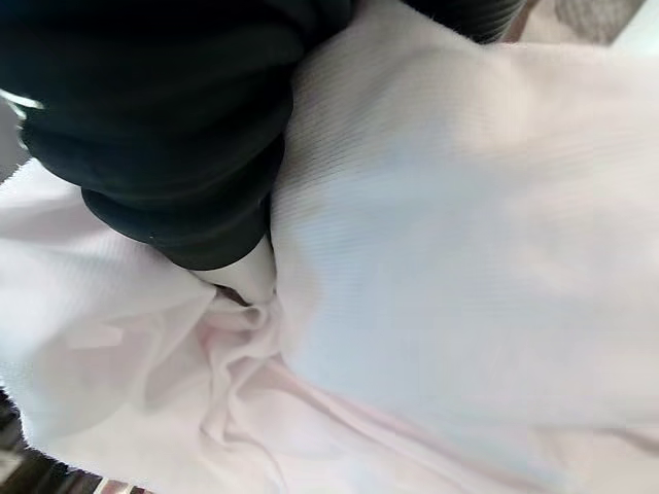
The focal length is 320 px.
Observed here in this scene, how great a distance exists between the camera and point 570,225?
0.07 metres

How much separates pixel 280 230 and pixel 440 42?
48 millimetres

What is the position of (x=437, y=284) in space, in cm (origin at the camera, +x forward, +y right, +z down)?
(7.8, 2.9, 0.6)

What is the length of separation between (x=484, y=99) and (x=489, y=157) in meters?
0.01

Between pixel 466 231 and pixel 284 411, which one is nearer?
pixel 466 231

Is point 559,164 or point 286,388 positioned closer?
point 559,164

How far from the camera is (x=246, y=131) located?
58 mm

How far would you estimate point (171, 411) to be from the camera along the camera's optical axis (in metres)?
0.11

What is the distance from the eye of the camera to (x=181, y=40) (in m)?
0.04

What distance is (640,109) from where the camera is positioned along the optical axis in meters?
0.07

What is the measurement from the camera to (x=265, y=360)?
115 mm

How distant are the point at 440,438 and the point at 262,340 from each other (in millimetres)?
62

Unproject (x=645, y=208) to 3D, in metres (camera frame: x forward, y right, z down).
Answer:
(0.076, 0.077, -0.012)

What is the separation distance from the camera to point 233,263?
7.2cm

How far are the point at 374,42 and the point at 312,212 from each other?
1.34 inches

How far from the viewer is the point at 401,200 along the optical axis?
2.80 inches

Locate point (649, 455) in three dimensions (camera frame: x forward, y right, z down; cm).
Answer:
(8.8, 9.2, 5.5)

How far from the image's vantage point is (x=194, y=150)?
5.5 centimetres

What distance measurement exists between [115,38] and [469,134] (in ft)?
0.20

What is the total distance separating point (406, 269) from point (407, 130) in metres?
0.03
